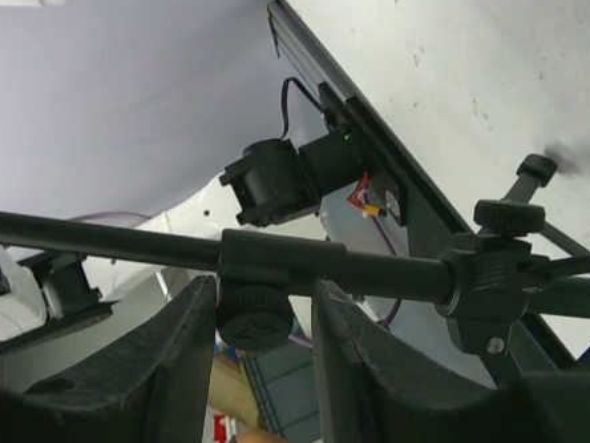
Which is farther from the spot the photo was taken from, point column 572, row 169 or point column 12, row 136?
Point column 12, row 136.
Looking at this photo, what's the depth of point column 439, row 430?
4.7 centimetres.
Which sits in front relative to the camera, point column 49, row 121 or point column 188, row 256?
Point column 188, row 256.
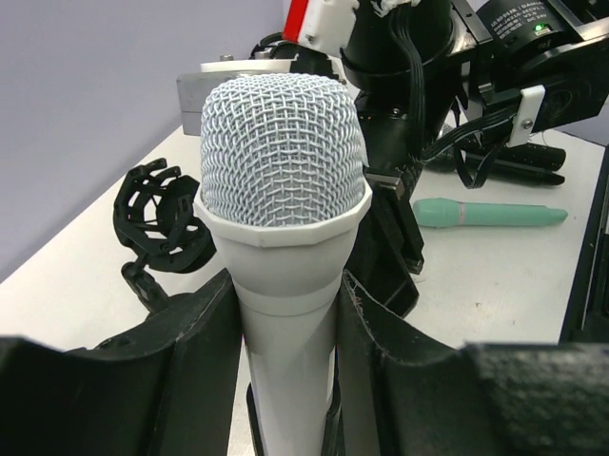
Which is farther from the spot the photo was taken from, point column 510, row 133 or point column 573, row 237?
Point column 573, row 237.
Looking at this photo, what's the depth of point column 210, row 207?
8.5 centimetres.
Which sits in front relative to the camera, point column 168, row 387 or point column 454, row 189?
Point column 168, row 387.
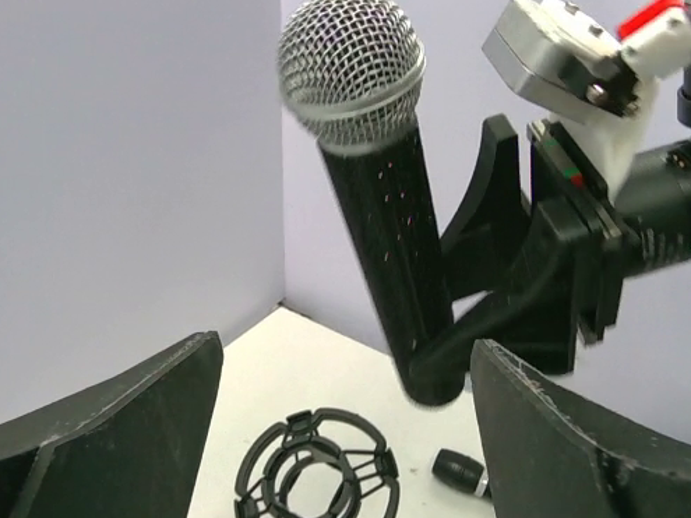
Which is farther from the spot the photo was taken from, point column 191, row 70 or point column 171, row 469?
Point column 191, row 70.
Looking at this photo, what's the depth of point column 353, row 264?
95.4 centimetres.
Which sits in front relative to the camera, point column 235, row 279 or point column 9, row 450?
Point column 9, row 450.
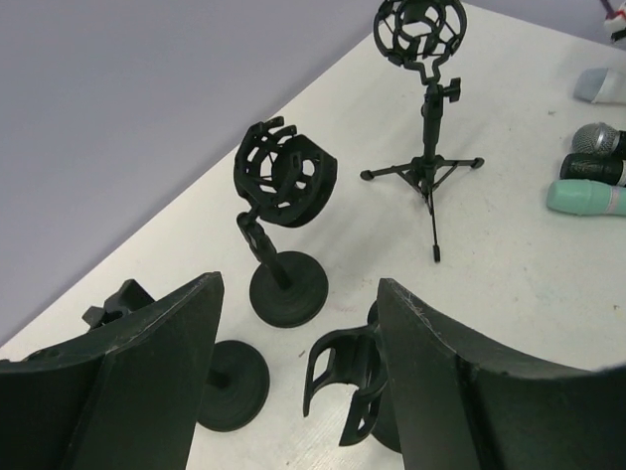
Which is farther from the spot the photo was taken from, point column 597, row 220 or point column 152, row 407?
Point column 597, row 220.
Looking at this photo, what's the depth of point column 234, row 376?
48.3 centimetres.
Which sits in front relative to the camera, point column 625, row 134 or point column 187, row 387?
Point column 187, row 387.
